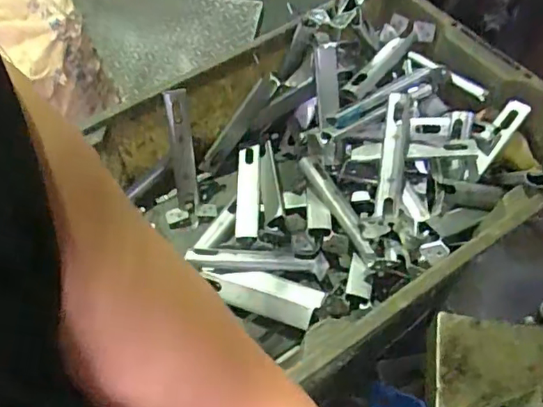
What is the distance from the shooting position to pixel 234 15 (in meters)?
1.459

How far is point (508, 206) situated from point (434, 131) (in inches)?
5.58

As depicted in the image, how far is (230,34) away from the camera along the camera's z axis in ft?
4.791

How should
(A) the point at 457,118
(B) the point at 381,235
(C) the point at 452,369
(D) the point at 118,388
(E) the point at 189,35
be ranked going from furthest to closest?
(E) the point at 189,35 → (A) the point at 457,118 → (B) the point at 381,235 → (C) the point at 452,369 → (D) the point at 118,388

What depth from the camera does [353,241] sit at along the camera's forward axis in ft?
2.176

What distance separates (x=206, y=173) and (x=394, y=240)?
28.0 centimetres

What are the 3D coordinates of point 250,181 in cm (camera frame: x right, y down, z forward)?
(-2.9, -3.1, 75.3)

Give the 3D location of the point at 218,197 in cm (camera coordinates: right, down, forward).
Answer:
(-7.5, -0.9, 75.3)

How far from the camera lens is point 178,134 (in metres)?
0.699

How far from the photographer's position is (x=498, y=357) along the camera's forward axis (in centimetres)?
47.1

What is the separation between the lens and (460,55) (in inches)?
28.67

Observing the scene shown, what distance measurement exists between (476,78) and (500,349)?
0.378 m

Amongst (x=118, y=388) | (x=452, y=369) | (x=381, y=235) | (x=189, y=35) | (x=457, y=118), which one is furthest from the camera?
(x=189, y=35)

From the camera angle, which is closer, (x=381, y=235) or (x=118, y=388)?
(x=118, y=388)

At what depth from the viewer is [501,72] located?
0.700 m

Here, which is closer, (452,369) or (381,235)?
(452,369)

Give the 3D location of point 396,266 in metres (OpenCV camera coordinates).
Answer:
(0.143, 0.071, 0.625)

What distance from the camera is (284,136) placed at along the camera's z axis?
77.5 cm

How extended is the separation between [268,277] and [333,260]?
8.6 cm

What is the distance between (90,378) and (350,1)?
0.642 metres

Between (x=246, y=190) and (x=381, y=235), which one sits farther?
(x=246, y=190)

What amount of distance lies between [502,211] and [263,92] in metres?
0.344

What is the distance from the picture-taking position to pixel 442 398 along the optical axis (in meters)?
0.456
